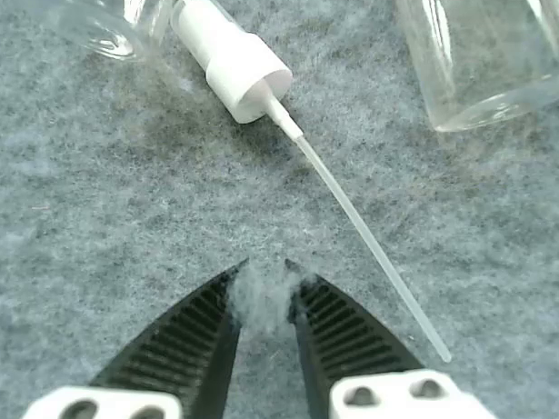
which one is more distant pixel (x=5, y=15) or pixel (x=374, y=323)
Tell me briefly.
Between pixel (x=5, y=15) and pixel (x=374, y=323), the object deeper in the scene is pixel (x=5, y=15).
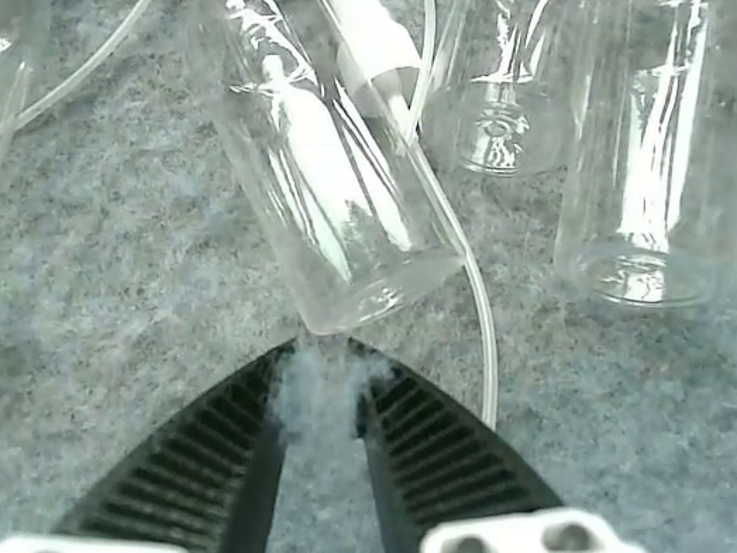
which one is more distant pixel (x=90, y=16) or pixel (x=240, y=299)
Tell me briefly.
Between pixel (x=90, y=16) and pixel (x=240, y=299), the object deeper in the scene is pixel (x=90, y=16).
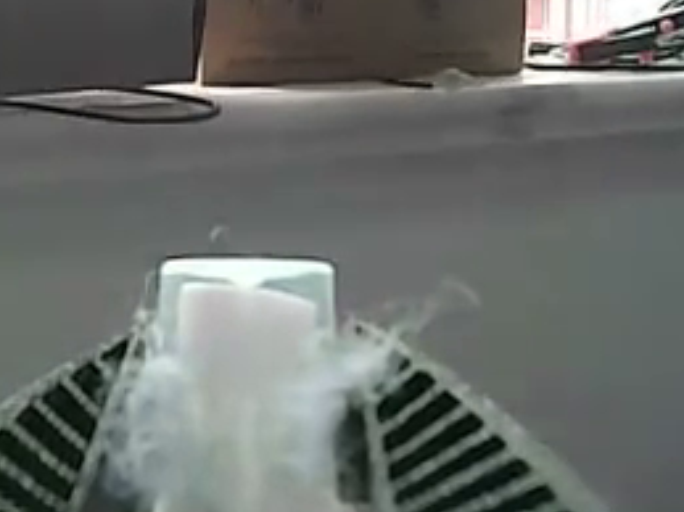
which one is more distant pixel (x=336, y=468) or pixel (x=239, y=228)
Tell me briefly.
Between pixel (x=336, y=468) and pixel (x=239, y=228), the object deeper in the scene is pixel (x=239, y=228).
